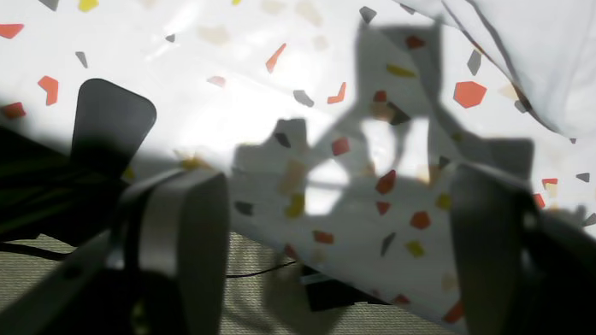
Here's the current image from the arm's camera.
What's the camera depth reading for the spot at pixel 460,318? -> Around 23.2 cm.
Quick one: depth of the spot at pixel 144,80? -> 23.1 cm, roughly.
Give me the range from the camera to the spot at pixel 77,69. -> Depth: 23.3 cm.
